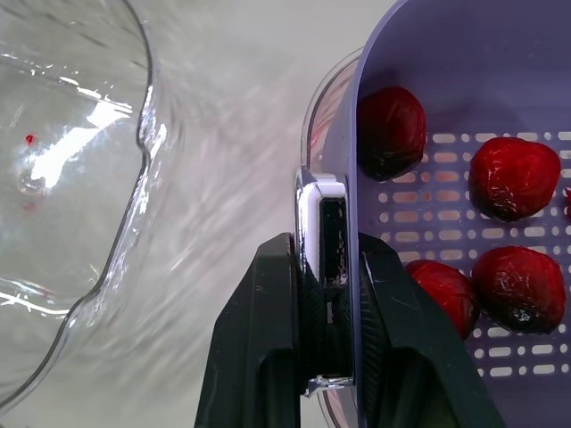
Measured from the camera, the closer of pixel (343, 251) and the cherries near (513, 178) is pixel (343, 251).
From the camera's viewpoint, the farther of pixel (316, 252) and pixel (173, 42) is pixel (173, 42).
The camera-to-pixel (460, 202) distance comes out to 15 centimeters.
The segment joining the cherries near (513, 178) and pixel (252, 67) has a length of 14 centimeters.
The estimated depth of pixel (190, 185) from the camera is 18 centimeters.
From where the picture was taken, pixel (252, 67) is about 19 centimeters away.
